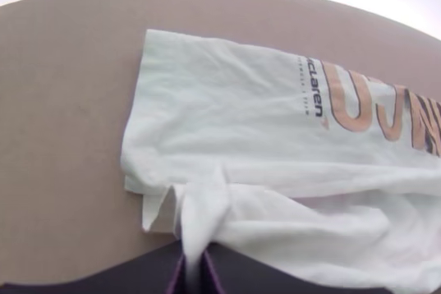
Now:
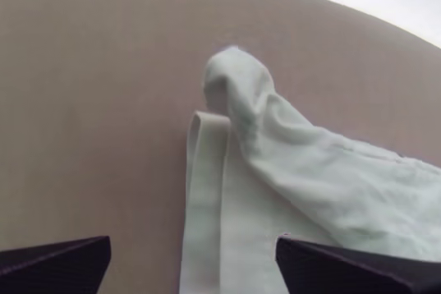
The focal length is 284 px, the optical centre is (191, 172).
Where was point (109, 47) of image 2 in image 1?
[107, 14]
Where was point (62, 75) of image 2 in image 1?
[80, 27]
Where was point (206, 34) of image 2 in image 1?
[160, 6]
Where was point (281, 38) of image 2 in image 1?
[206, 4]
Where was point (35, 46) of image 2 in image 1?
[66, 16]
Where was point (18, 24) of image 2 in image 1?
[56, 8]
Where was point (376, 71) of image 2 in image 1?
[282, 17]
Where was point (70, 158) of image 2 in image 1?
[82, 60]
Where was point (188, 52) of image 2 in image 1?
[149, 14]
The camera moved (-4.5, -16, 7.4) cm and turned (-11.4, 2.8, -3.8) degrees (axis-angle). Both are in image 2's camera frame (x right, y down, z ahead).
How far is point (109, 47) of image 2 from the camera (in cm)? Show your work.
In image 1: (107, 14)
Lens distortion: too large to triangulate
Estimated depth ≈ 15.6 cm
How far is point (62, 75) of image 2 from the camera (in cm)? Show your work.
In image 1: (80, 27)
Lens distortion: too large to triangulate
Estimated depth ≈ 14.9 cm
